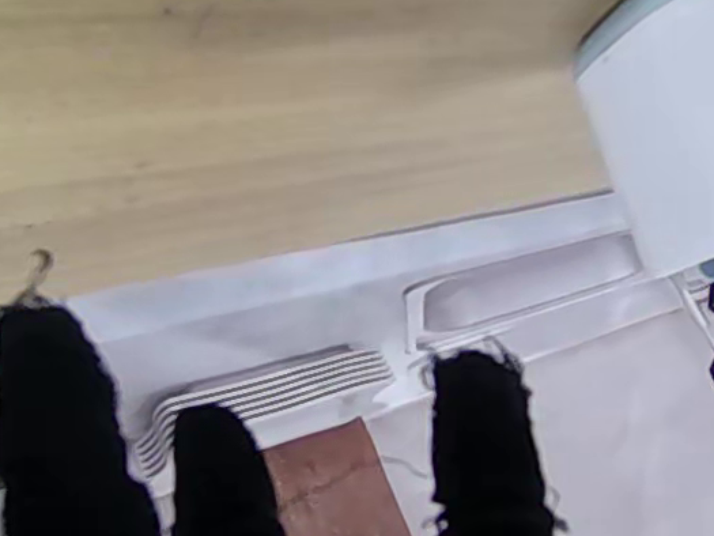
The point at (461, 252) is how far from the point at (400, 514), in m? Approximately 0.244 m.
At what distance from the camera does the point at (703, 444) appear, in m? Approximately 0.791 m.
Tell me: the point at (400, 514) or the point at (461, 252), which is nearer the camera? The point at (400, 514).
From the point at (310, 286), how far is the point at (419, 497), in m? Approximately 0.197 m.
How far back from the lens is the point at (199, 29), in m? Approximately 0.224 m.
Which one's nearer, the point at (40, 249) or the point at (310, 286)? The point at (40, 249).
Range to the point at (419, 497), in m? Approximately 0.609 m.
